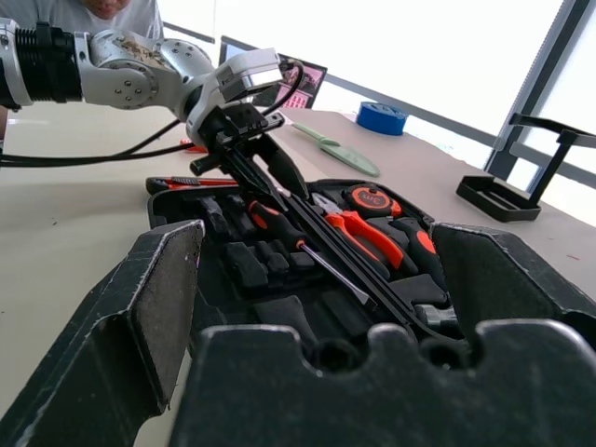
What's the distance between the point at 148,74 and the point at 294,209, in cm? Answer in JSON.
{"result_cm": 17.8}
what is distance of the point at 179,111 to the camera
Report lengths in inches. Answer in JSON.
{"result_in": 13.7}
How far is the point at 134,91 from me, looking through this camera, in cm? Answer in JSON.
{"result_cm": 32.5}
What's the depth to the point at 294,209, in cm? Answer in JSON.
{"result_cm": 36.5}
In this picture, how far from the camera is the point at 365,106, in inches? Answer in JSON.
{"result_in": 33.4}
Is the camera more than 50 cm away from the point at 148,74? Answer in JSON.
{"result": false}
